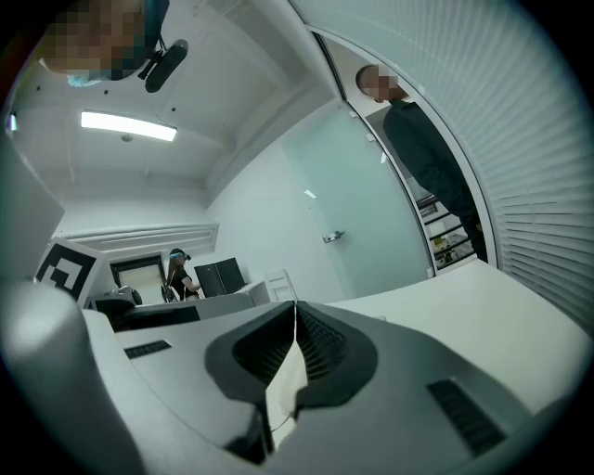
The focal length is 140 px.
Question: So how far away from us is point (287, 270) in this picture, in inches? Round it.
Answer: The camera is 69in from point (287, 270).

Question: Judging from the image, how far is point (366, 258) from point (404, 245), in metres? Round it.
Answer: ~0.38m

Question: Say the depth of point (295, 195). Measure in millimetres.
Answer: It's roughly 1603mm from the lens.

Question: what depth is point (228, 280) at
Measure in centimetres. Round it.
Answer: Close to 174cm.

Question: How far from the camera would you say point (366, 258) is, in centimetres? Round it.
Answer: It's 127cm away.

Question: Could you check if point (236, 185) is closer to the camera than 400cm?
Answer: Yep.

